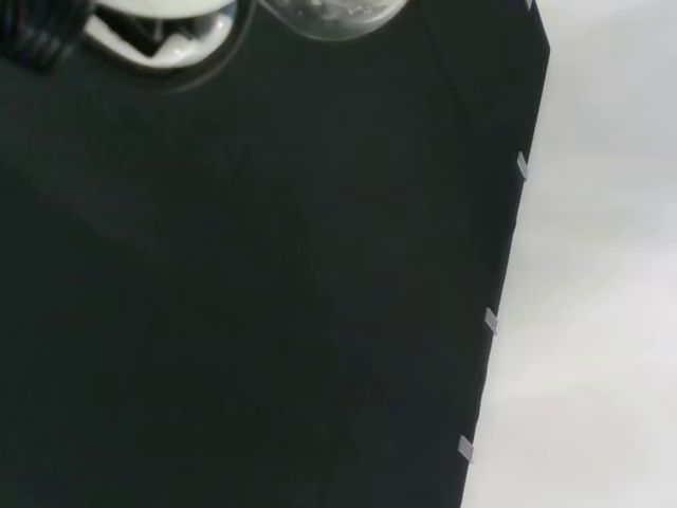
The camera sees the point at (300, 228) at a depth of 500 millimetres.
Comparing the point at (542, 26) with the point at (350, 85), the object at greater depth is the point at (542, 26).
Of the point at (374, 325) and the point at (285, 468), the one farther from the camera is the point at (374, 325).
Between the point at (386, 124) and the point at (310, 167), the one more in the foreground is the point at (310, 167).
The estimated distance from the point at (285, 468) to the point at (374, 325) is 163 millimetres.
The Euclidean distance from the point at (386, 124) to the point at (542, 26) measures 557 millimetres.
